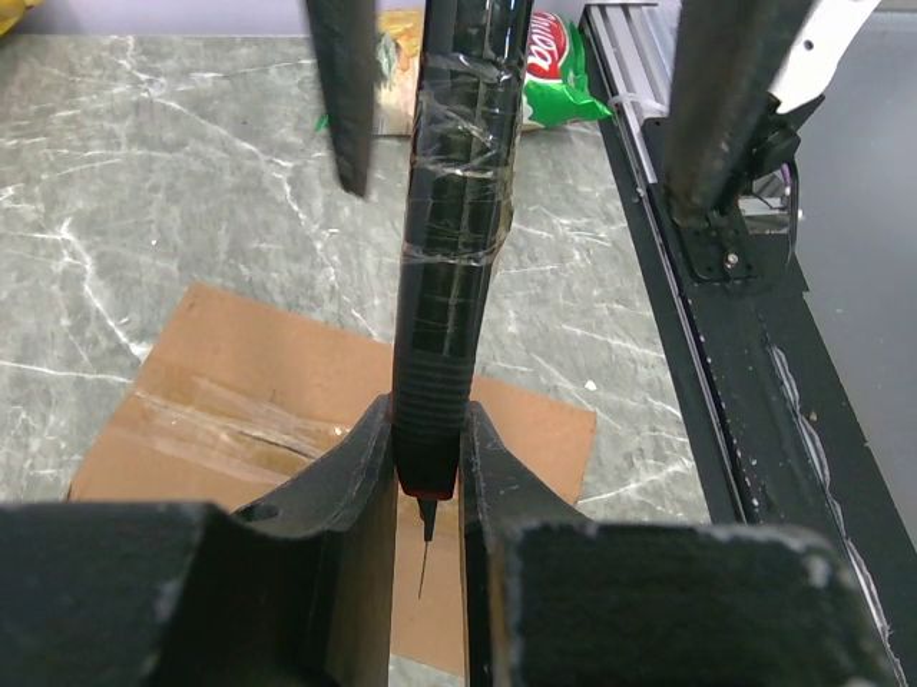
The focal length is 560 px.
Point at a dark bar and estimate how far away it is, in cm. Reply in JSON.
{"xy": [476, 39], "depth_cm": 8.9}
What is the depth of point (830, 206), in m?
0.573
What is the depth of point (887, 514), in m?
0.440
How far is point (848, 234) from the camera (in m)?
0.560
